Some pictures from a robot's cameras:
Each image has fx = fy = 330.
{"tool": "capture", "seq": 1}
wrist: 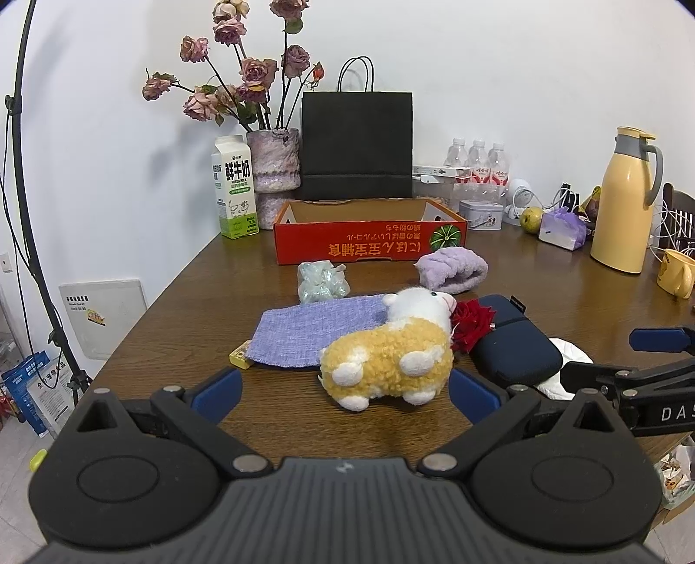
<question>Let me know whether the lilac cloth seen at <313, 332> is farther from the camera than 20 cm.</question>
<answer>yes</answer>
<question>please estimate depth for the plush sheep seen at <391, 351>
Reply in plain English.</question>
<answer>I'd say 22.6 cm.</answer>
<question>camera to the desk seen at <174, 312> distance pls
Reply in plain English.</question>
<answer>39.3 cm, roughly.</answer>
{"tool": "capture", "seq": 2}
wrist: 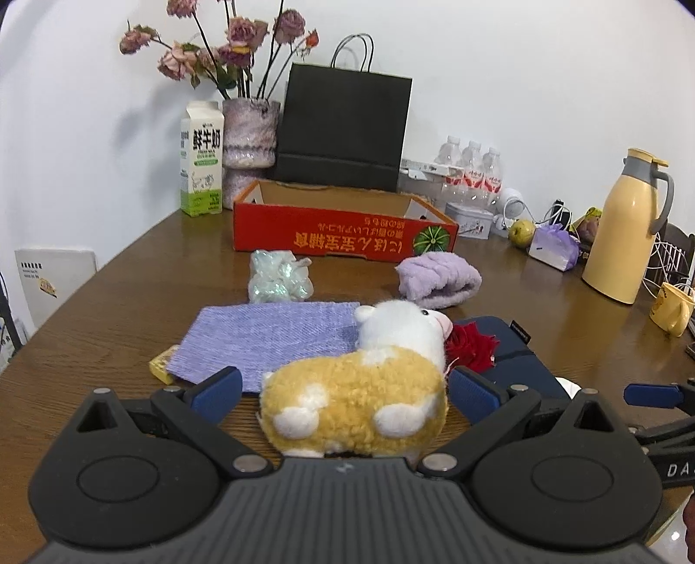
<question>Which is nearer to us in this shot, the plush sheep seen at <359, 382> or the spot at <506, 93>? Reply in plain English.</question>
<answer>Looks like the plush sheep seen at <359, 382>.</answer>
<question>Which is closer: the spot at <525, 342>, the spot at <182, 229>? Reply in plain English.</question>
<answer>The spot at <525, 342>, I think.</answer>
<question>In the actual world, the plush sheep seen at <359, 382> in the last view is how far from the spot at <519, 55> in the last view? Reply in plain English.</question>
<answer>I get 95.0 cm.</answer>
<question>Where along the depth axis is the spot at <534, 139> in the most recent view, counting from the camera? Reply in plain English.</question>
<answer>I'd estimate 73.6 cm.</answer>
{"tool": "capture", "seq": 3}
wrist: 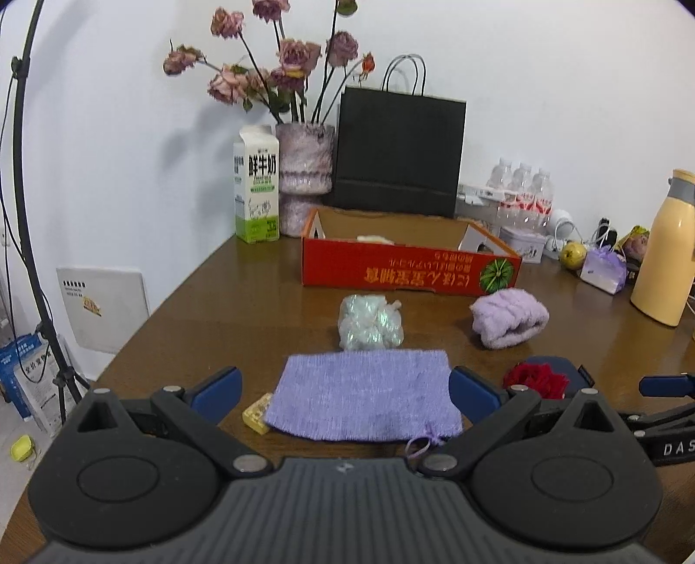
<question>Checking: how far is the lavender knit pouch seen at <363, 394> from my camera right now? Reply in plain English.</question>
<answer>About 24.5 cm.</answer>
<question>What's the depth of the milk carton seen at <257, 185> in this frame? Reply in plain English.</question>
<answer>57.9 cm.</answer>
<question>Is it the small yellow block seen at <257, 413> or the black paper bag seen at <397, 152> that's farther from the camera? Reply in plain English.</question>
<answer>The black paper bag is further.</answer>
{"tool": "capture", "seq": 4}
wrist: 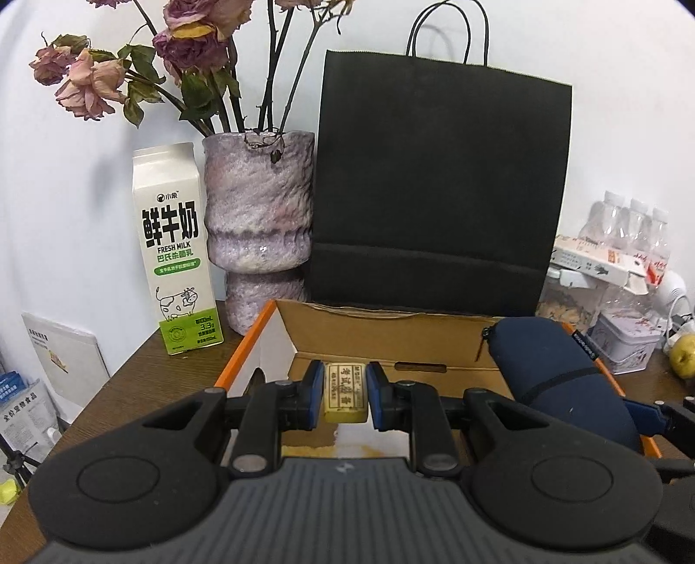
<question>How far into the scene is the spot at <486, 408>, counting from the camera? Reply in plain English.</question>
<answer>Roughly 8.3 cm.</answer>
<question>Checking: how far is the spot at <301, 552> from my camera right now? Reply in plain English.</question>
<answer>Roughly 3.6 cm from the viewpoint.</answer>
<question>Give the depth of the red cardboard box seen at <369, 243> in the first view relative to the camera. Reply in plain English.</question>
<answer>It's roughly 52.4 cm from the lens.</answer>
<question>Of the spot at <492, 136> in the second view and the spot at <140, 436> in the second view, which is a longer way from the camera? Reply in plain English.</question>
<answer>The spot at <492, 136> in the second view is further.</answer>
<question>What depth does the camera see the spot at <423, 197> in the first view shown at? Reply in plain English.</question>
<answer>Close to 75.8 cm.</answer>
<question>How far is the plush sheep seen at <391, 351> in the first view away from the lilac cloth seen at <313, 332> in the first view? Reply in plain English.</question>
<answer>~12.0 cm</answer>
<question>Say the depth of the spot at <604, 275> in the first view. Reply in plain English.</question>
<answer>The camera is 49.3 cm from the spot at <604, 275> in the first view.</answer>
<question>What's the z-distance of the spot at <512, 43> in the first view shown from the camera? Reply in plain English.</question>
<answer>Depth: 64.9 cm.</answer>
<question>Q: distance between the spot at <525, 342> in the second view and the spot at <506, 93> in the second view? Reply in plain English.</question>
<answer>75.5 cm or so.</answer>
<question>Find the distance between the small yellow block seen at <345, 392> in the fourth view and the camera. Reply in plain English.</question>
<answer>12.5 cm.</answer>
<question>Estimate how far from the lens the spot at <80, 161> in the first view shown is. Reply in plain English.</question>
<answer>69.9 cm from the camera.</answer>
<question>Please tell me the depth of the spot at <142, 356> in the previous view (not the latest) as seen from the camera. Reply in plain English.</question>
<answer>Looks like 27.6 cm.</answer>
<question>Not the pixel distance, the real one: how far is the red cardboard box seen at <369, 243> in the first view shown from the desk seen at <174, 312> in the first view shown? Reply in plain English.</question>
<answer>Just about 31.7 cm.</answer>
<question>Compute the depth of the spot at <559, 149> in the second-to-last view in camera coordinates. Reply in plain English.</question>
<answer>67.7 cm.</answer>
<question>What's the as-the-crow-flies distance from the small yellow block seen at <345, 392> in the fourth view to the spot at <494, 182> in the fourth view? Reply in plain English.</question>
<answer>25.1 cm or so.</answer>
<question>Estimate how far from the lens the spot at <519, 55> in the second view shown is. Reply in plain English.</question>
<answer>The depth is 61.9 cm.</answer>
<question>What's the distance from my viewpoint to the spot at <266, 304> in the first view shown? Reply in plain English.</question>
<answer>It's roughly 41.0 cm from the lens.</answer>
